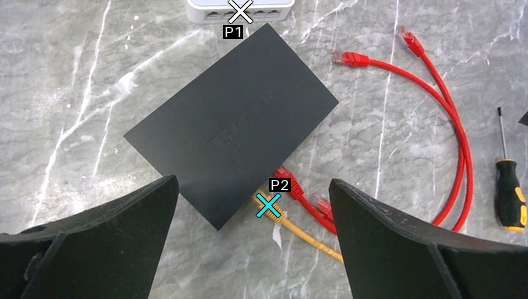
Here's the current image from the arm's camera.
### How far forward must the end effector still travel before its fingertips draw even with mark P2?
2.6 centimetres

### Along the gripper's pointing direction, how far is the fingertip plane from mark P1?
17.8 centimetres

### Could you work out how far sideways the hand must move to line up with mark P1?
left 1.7 centimetres

